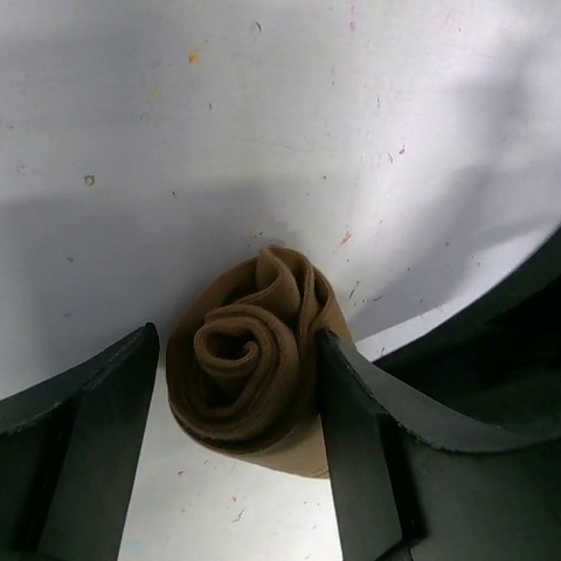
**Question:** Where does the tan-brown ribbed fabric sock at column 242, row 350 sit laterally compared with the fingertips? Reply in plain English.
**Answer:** Laterally, the tan-brown ribbed fabric sock at column 242, row 350 lies away from the gripper tips by 0.3cm right.

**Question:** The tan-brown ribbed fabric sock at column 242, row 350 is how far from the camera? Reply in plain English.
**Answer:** The depth of the tan-brown ribbed fabric sock at column 242, row 350 is 13.9cm.

